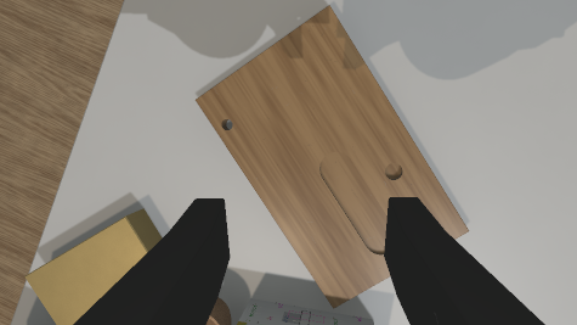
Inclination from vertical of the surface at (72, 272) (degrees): 90
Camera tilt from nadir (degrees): 10
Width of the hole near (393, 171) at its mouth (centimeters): 1.2
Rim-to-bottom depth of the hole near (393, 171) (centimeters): 0.6
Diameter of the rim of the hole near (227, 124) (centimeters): 0.8
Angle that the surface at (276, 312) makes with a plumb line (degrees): 0
